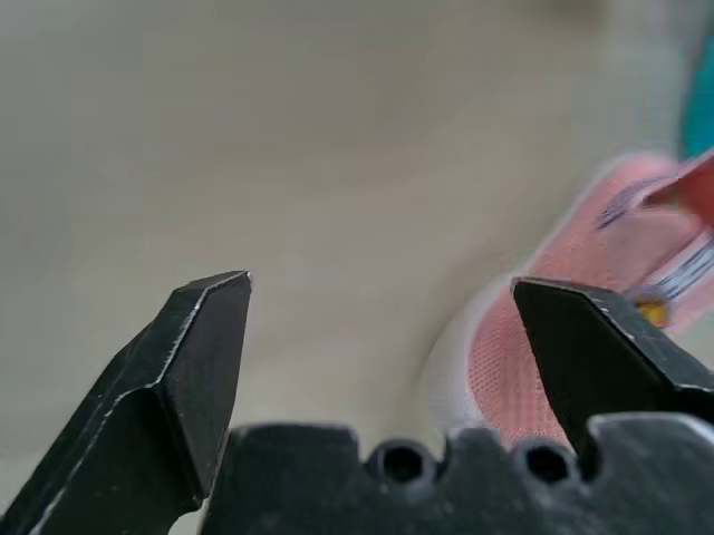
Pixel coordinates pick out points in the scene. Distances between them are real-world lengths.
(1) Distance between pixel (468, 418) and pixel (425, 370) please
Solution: ~0.025 m
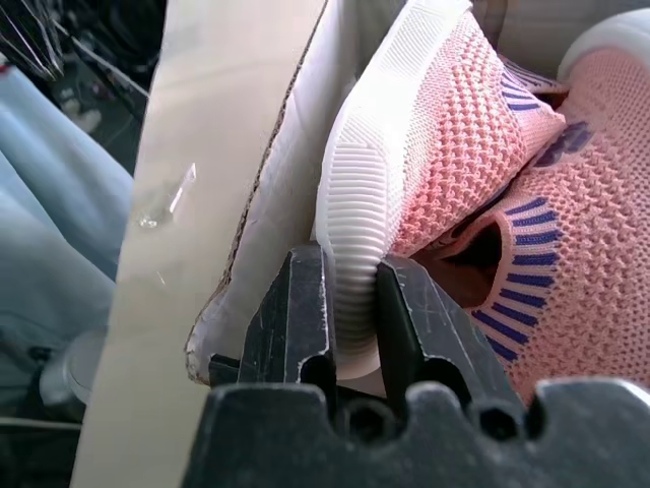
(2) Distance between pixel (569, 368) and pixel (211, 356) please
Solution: ~0.085 m
